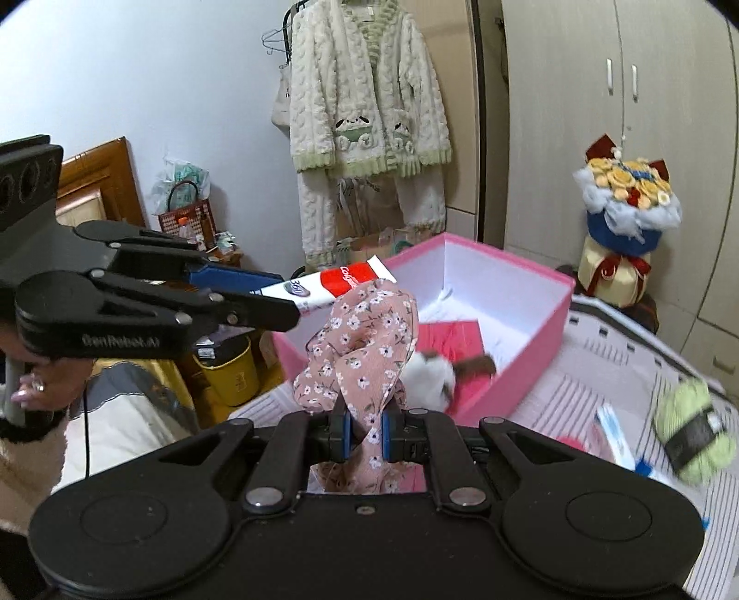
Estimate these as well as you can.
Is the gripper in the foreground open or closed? It is closed around a piece of fabric.
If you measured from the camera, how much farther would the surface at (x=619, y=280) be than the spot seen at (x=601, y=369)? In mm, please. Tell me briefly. Roughly 271 mm.
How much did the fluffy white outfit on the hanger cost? Can't tell from the photo.
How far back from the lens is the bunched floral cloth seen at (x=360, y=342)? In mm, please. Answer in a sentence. The depth is 143 mm.
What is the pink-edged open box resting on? The box is resting on a pale striped cloth.
